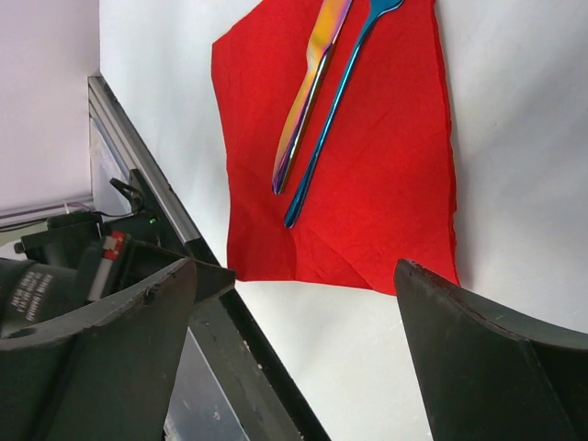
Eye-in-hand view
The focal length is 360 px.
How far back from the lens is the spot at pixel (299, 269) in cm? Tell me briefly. Close to 28.5 centimetres.
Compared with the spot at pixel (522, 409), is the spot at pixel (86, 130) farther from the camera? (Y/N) Y
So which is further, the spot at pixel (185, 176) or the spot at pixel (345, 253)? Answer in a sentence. The spot at pixel (185, 176) is farther.
